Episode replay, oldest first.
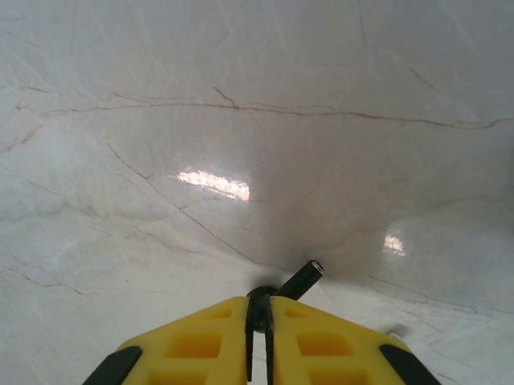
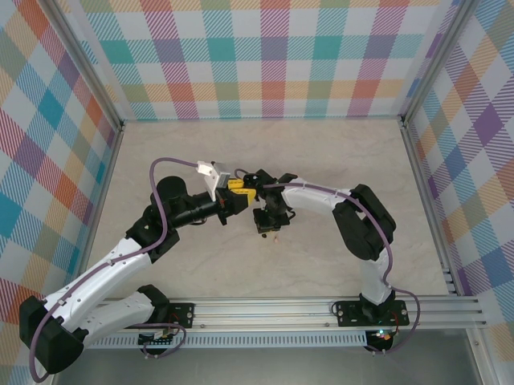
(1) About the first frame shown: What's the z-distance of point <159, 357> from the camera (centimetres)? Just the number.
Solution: 5.9
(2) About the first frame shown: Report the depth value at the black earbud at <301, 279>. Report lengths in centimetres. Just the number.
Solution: 9.8
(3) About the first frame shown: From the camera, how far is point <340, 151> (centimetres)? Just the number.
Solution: 8.1
